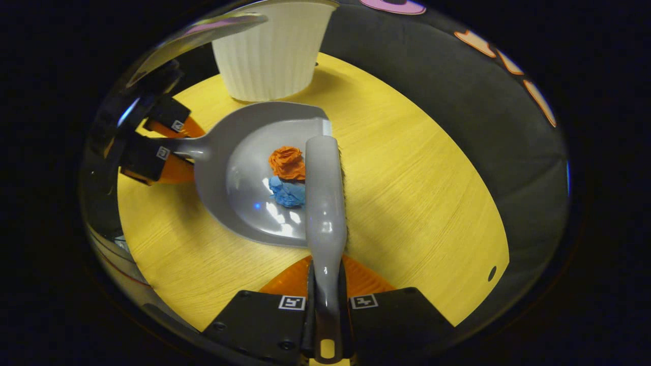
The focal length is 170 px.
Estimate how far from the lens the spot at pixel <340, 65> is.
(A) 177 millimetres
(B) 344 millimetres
(B)
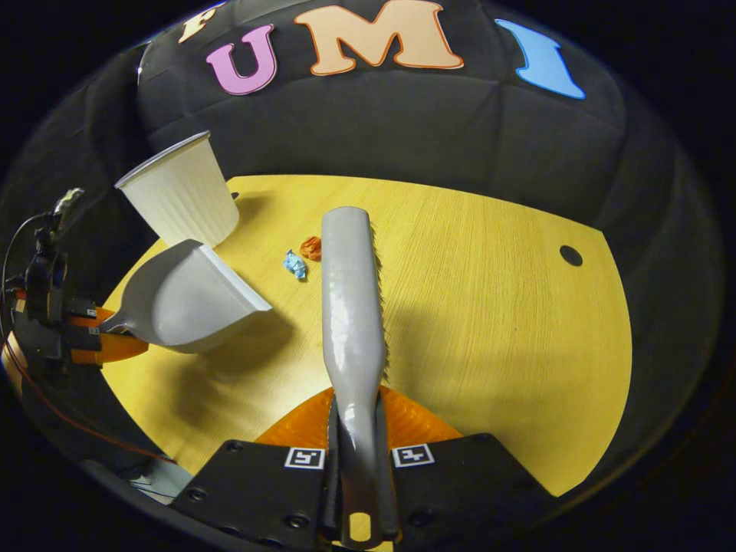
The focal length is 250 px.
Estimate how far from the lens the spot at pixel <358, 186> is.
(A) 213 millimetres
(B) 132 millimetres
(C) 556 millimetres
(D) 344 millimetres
(C)
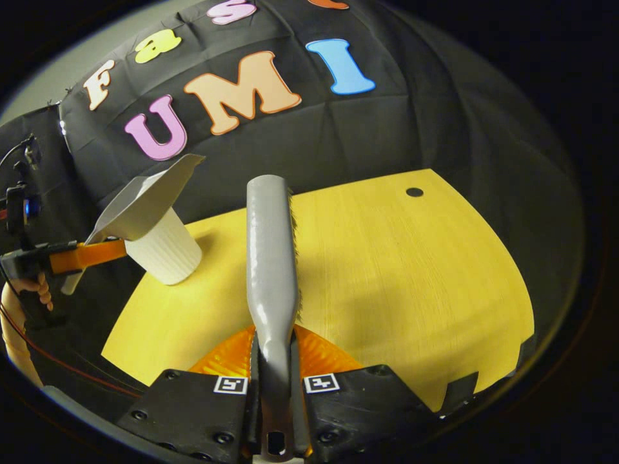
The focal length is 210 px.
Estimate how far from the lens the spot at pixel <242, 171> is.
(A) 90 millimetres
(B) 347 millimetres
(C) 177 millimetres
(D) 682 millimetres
(D)
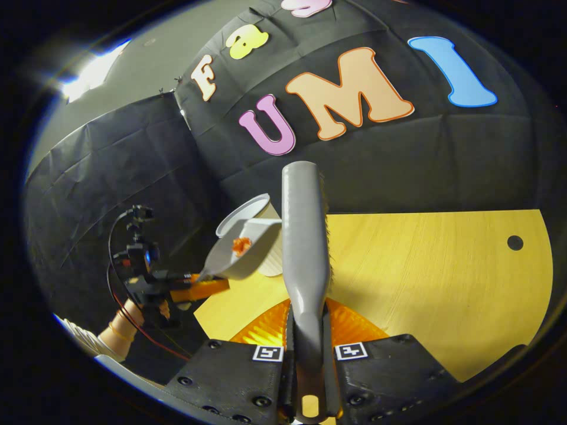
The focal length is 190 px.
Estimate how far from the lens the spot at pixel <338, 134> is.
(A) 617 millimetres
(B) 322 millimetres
(A)
